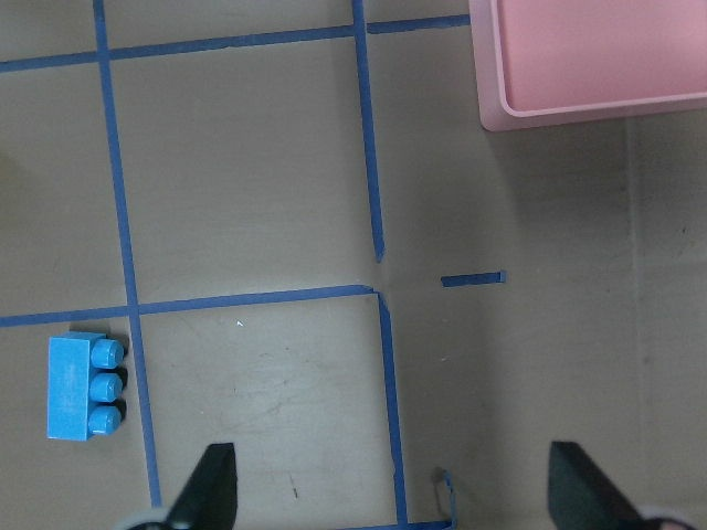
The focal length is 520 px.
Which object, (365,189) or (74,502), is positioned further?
(74,502)

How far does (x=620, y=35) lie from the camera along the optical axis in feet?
1.54

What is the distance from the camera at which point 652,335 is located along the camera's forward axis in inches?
19.67

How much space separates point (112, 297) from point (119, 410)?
114 millimetres

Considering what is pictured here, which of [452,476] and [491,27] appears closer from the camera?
[491,27]

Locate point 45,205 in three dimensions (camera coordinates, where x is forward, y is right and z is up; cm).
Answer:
(49.5, -30.4, 5.6)

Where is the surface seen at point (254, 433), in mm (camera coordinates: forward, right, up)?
(515, -107, -169)

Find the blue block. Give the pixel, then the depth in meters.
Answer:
[84, 388], 0.477 meters

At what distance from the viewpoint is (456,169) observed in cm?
48.6

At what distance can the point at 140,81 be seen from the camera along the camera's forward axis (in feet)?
1.58

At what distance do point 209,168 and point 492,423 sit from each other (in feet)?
1.21

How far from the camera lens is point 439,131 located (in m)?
0.48

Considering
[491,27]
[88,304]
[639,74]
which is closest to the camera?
[491,27]

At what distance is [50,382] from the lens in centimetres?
47.8

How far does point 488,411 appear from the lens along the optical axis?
509 millimetres

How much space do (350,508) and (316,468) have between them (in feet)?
0.18

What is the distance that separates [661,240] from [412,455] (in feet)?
1.04

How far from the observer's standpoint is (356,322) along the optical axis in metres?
0.50
